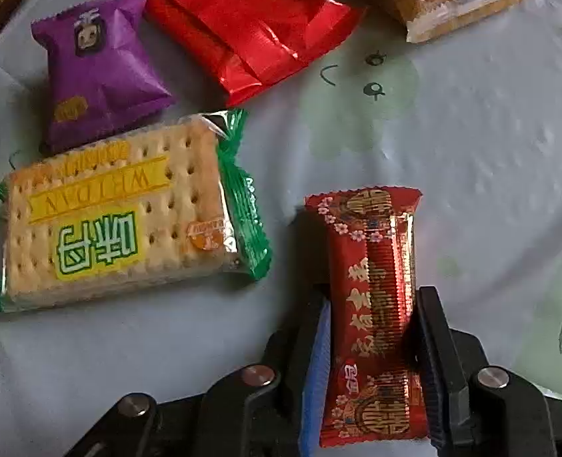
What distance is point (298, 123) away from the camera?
14.4 cm

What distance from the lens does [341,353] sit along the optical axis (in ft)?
0.353

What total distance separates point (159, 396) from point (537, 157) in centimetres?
15.7

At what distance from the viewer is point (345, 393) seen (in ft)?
0.345

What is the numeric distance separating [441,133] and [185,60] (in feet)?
0.353

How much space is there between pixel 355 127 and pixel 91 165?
9.5 cm

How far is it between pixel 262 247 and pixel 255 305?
0.019 metres

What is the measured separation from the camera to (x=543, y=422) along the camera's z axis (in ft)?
0.187

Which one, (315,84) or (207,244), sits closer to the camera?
(207,244)

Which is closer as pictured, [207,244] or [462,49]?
[207,244]

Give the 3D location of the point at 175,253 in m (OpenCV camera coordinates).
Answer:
(-0.032, 0.008, 0.120)

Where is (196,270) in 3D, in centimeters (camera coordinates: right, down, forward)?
(-2.6, 1.3, 12.3)

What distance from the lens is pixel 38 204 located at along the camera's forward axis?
5.11 inches

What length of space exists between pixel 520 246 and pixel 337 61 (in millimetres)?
97

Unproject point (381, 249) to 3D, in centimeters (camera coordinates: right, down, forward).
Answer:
(2.8, 0.6, 11.2)

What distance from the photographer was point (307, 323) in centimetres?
10.3

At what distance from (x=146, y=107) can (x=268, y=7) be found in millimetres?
61

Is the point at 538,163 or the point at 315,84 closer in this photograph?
the point at 538,163

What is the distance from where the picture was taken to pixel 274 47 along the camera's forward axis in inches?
5.46

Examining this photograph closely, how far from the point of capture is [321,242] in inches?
5.17

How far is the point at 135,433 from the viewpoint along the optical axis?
7.0 cm
